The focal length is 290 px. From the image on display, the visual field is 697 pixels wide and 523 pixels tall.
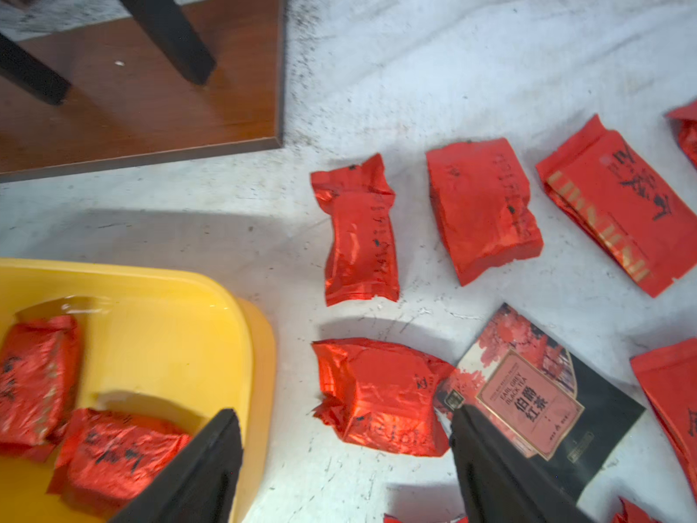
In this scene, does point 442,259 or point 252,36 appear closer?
point 442,259

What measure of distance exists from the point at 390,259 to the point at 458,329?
0.07 meters

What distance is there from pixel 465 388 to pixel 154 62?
371mm

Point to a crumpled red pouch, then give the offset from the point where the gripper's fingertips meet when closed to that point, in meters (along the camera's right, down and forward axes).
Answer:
[380, 399], offset (0.020, 0.029, 0.085)

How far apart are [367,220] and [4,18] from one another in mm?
522

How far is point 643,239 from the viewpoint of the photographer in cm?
18.9

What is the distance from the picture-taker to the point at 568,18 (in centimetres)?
23.3

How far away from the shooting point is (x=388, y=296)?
8.21 inches

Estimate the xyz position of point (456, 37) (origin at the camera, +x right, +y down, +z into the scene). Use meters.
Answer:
(0.091, -0.176, 0.245)

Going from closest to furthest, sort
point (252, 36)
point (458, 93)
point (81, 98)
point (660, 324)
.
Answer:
point (660, 324)
point (458, 93)
point (252, 36)
point (81, 98)

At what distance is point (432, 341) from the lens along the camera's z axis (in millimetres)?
206

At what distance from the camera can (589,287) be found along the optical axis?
0.646 feet

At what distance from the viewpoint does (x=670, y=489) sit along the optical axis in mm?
172

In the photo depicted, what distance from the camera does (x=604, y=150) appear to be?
196 millimetres

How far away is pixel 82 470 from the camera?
0.647 ft

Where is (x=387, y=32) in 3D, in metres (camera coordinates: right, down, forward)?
(0.035, -0.189, 0.256)

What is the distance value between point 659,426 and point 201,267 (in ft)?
1.07

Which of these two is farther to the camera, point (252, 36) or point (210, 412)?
point (252, 36)
